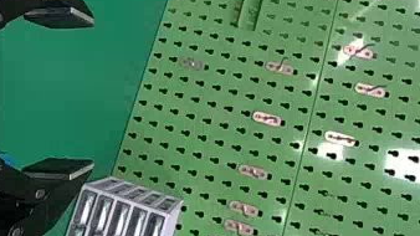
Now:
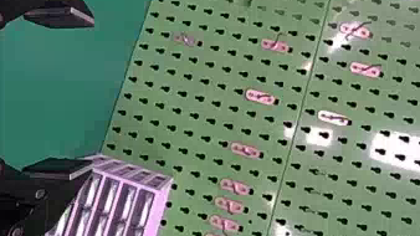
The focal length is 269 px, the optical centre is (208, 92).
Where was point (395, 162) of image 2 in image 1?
[406, 182]
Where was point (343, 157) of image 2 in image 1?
[352, 178]
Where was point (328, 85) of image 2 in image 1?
[334, 105]
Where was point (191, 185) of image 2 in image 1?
[201, 207]
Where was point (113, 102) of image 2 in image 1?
[124, 125]
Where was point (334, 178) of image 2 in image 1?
[344, 199]
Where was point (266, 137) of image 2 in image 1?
[274, 158]
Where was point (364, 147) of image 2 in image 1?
[373, 167]
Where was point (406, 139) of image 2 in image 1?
[416, 159]
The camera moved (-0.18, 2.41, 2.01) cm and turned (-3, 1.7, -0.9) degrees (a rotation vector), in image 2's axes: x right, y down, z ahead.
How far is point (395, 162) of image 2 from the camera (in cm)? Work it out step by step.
Match in image 1: (406, 182)
Lens distortion: small
With the camera's turn undone = (406, 182) rotated by (3, -1.7, 0.9) degrees = (390, 168)
Disparity in y = 168 - 162 = 6 px, too small to triangulate
Estimated depth ≈ 69.0 cm
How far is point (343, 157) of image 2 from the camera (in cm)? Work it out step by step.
Match in image 1: (352, 178)
Lens distortion: small
With the camera's turn undone = (352, 178) rotated by (3, -1.7, 0.9) degrees = (339, 164)
Disparity in y = 164 - 157 = 7 px, too small to triangulate
Estimated depth ≈ 70.1 cm
